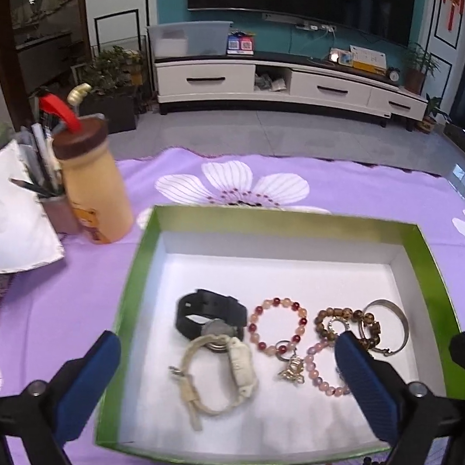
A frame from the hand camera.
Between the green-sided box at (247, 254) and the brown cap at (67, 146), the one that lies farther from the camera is the green-sided box.
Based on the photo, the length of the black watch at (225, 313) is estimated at 2.1 inches.
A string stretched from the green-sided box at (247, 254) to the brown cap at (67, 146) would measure 8.5 inches.
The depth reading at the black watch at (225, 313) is 7.5 inches.
